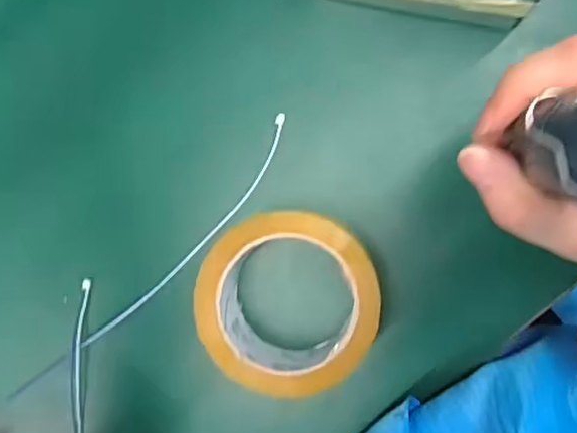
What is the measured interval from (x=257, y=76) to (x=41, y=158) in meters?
0.153

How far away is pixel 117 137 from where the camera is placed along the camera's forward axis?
0.443 metres

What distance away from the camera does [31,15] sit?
0.412 m

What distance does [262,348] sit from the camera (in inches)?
14.97

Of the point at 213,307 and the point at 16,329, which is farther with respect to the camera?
the point at 16,329

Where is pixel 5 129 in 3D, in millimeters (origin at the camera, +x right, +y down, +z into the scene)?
(-177, -54, 414)

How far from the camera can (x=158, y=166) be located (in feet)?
1.479

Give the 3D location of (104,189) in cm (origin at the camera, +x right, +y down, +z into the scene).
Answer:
(-12.5, -1.8, 44.1)

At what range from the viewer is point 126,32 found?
1.421 feet

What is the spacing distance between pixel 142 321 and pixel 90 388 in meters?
0.055

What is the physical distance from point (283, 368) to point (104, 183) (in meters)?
0.184

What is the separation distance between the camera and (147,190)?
44.9 cm

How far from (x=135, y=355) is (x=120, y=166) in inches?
5.23

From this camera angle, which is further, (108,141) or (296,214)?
(108,141)

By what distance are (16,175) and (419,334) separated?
0.953 feet

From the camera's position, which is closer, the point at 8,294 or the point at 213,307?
the point at 213,307

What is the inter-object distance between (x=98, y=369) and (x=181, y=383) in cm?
5.6

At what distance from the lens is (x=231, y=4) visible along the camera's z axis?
1.428 feet

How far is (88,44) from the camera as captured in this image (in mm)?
429

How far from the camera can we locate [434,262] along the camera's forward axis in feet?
1.408

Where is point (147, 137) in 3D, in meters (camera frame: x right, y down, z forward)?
(-0.097, -0.055, 0.448)
